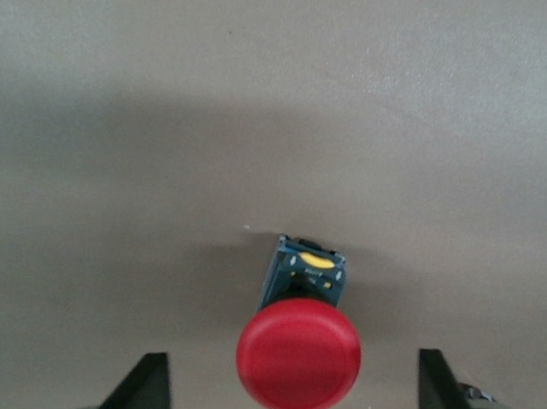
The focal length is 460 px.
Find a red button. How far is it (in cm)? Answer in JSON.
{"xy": [298, 348], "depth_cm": 13.7}
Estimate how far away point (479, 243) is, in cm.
21.5
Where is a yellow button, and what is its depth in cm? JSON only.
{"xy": [313, 260], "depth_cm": 17.2}
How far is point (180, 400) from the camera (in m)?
0.220
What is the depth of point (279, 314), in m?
0.136
